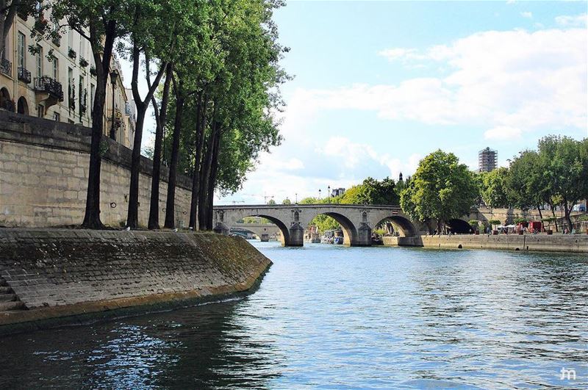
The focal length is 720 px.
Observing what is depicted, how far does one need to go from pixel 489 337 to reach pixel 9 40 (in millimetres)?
27808

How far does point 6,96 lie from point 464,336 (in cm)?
2624

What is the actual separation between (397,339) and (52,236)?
410 inches

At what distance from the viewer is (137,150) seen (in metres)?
30.7

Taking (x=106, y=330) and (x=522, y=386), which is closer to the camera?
(x=522, y=386)

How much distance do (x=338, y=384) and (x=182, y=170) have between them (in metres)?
52.8

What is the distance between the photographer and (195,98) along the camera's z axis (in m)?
42.7

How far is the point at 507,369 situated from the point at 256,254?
117 ft

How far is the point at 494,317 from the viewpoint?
23.6 metres

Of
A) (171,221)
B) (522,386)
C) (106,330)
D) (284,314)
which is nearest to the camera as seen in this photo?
(522,386)

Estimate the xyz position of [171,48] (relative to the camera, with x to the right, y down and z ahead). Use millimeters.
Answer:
(-4652, -5559, 27406)

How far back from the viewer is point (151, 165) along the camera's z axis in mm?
42469

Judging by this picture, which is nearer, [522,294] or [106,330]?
[106,330]

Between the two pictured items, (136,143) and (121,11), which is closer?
(121,11)

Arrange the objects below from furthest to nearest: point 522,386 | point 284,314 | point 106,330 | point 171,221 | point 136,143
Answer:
1. point 171,221
2. point 136,143
3. point 284,314
4. point 106,330
5. point 522,386

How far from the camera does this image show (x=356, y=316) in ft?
77.8

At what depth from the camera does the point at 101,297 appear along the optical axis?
21.0 m

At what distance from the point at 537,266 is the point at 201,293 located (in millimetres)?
33402

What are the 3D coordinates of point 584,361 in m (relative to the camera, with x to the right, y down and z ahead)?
(6.43, 3.69, 15.95)

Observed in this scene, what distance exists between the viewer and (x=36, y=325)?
59.3ft

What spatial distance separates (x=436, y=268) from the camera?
177 ft

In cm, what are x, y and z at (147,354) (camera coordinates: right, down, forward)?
(-329, 358, 1619)

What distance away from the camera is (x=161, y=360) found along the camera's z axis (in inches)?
614
